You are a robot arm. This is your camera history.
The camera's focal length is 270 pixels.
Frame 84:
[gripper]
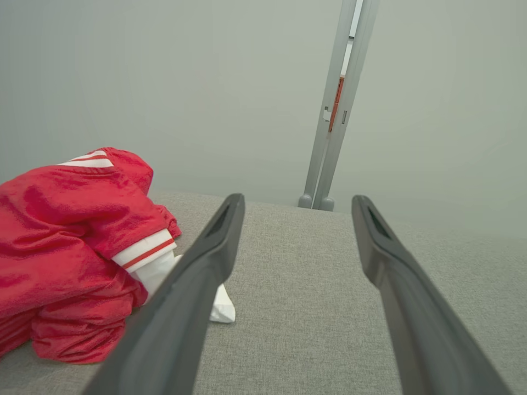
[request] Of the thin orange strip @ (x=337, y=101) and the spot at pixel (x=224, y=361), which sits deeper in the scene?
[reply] The thin orange strip @ (x=337, y=101)
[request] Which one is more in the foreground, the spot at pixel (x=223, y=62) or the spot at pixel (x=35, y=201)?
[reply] The spot at pixel (x=35, y=201)
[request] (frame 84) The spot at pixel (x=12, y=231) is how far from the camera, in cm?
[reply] 20.3 cm
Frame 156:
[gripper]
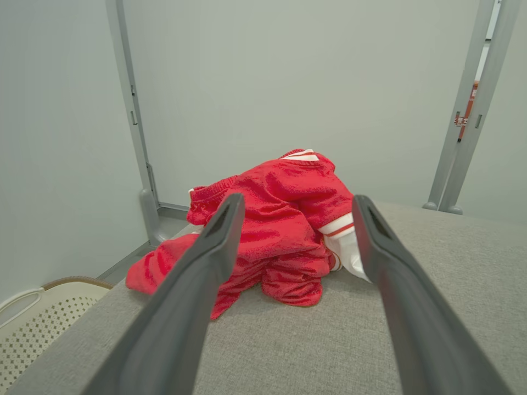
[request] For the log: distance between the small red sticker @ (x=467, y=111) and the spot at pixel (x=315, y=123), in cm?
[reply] 39.4 cm
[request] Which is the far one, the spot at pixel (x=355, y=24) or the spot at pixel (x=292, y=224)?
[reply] The spot at pixel (x=355, y=24)
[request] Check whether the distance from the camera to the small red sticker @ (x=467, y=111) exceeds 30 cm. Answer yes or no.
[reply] Yes
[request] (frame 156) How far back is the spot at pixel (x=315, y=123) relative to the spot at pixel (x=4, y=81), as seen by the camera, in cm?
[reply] 30.6 cm
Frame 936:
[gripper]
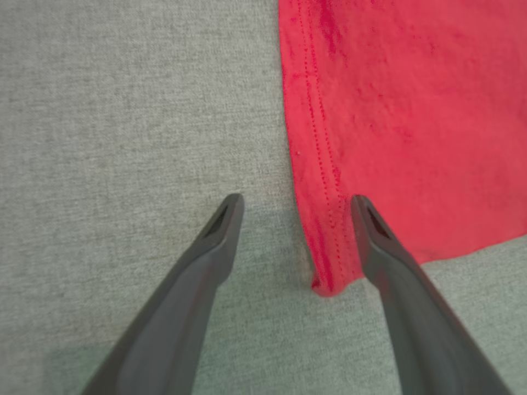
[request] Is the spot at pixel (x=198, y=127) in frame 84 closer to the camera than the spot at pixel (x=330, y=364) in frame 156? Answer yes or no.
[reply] No
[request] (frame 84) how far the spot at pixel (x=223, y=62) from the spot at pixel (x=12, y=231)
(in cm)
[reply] 57.2 cm
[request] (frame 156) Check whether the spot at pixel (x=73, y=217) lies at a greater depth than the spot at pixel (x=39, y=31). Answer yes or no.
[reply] Yes
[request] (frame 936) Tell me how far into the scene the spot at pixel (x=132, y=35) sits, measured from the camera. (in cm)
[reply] 12.0 cm
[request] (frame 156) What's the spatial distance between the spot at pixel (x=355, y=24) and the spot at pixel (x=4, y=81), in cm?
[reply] 72.9 cm
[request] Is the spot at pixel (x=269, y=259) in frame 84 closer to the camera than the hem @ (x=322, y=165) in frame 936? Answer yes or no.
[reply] No
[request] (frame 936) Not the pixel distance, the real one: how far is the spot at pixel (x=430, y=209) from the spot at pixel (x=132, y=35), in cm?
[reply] 15.6 cm
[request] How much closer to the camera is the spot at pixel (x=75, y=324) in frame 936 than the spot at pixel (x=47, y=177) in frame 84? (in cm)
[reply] 10.5 cm
